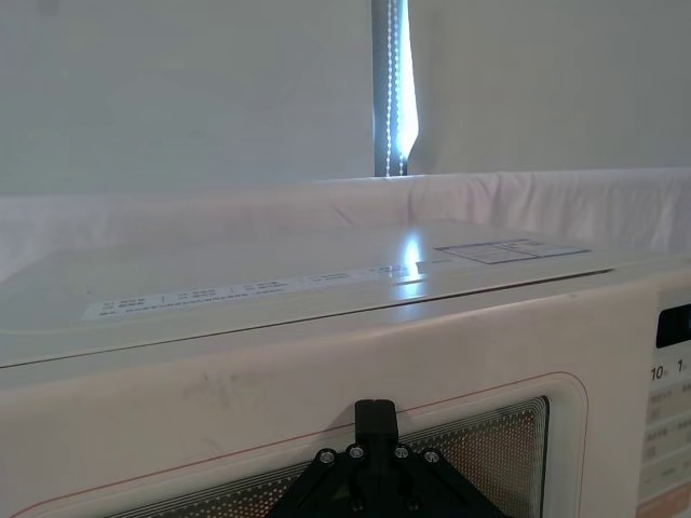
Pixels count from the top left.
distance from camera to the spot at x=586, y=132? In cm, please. around 87.3 cm
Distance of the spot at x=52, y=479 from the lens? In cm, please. around 14.8 cm
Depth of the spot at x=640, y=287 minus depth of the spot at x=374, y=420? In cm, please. around 6.6 cm
